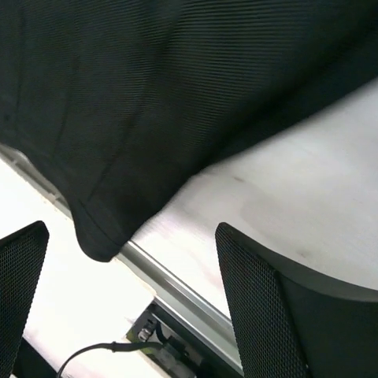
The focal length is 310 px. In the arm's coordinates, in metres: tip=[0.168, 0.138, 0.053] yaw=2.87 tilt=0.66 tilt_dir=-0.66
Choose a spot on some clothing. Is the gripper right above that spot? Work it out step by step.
Clothing: pixel (128, 118)
Where the gripper would land: (171, 190)
Offset right in the picture ≈ -0.028 m
Offset up in the picture ≈ 0.036 m
Picture right, in the arm's axes = (cos(yaw), sin(yaw)) = (cos(2.87), sin(2.87)) = (-0.963, 0.268)
Picture up, in the arm's axes = (-sin(yaw), cos(yaw)) = (-0.268, -0.963)
Move = offset right * picture right + offset up * picture up = -0.028 * (-0.963, 0.268) + 0.036 * (-0.268, -0.963) = (0.017, -0.042) m
Target = tip + move = (0.168, 0.138) + (0.017, -0.042) = (0.185, 0.096) m
Distance to move = sqrt(0.017^2 + (-0.042)^2) = 0.045 m
Lined up (within 0.02 m)? 0.045 >= 0.02, so no
